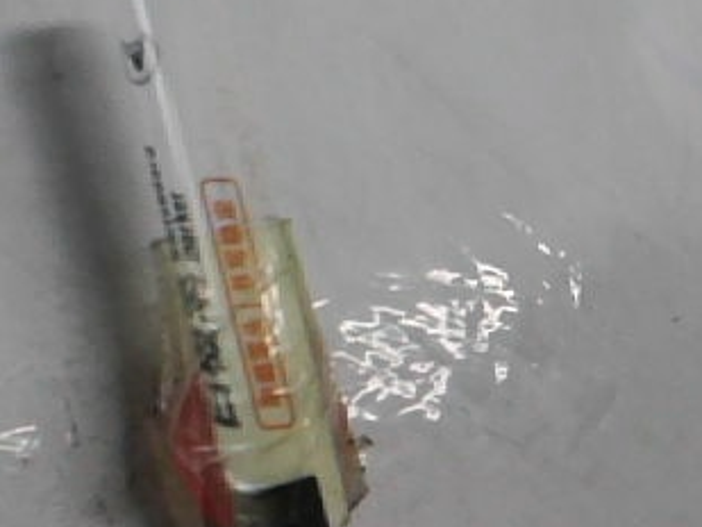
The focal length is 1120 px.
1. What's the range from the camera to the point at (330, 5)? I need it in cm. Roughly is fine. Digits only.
18
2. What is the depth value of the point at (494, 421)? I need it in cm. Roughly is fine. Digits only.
19
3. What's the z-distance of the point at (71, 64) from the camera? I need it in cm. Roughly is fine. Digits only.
15
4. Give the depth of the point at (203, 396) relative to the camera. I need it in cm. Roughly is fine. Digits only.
15
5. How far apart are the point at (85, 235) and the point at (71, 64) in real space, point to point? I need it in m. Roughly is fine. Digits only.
0.02
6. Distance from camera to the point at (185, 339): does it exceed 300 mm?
No.
